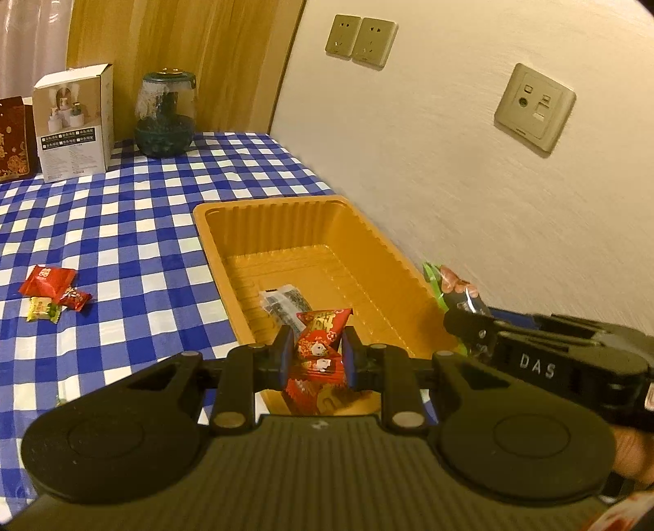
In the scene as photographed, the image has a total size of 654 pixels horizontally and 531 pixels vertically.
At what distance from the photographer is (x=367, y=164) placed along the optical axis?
19.65 inches

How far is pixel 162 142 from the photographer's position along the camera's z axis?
1.607 ft

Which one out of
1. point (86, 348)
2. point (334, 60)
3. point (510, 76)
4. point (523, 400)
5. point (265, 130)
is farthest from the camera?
point (265, 130)

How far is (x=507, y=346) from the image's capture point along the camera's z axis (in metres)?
0.127

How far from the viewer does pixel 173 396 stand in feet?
0.213

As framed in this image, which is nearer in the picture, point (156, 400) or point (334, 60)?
point (156, 400)

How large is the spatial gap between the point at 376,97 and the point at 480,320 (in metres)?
0.413

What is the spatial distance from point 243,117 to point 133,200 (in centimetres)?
38.5

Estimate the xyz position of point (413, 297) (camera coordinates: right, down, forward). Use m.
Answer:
(0.106, 0.045, 0.328)

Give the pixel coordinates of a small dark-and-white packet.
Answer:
(284, 304)

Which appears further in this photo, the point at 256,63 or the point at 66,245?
the point at 256,63

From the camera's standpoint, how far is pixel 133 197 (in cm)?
40.6

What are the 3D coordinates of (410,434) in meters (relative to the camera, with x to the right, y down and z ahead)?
(0.020, 0.039, 0.056)

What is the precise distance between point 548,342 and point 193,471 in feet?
0.502

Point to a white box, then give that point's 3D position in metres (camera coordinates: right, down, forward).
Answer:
(74, 122), at (-0.399, -0.222, 0.342)

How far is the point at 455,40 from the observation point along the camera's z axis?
1.009 feet

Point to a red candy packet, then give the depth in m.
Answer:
(321, 347), 0.142 m

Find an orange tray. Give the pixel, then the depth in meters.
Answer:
(286, 212), 0.381 meters

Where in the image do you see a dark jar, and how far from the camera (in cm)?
[166, 118], 46.8 cm

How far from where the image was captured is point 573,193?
24.3cm

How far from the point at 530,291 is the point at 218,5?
741 millimetres

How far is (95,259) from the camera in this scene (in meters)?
0.301
